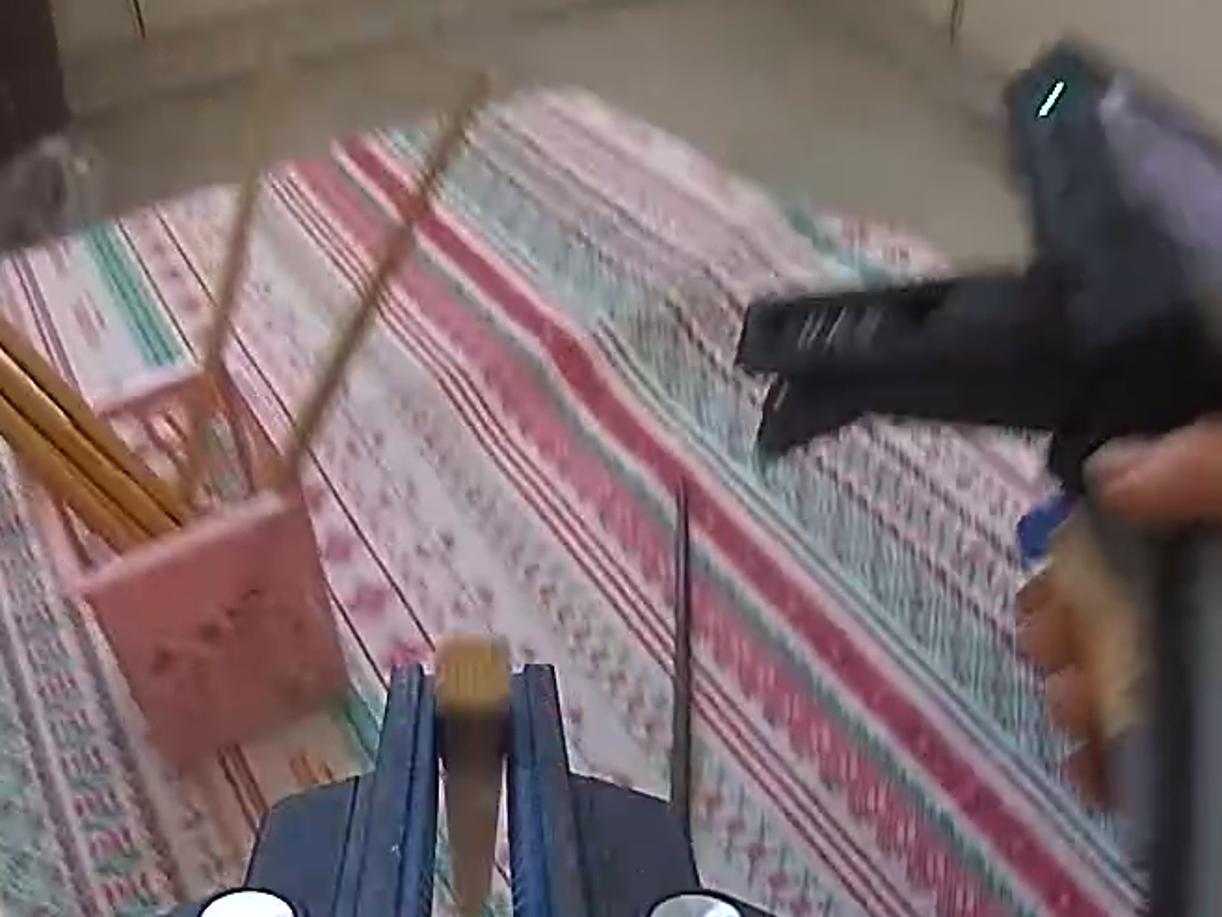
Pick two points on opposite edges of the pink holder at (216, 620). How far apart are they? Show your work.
True span ≈ 11.9 cm
Opposite edges: (128, 394), (267, 730)
Apparent span = √((267 − 128)² + (730 − 394)²) = 364 px
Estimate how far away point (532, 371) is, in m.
0.489
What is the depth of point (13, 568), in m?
0.436
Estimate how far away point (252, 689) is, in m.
0.357
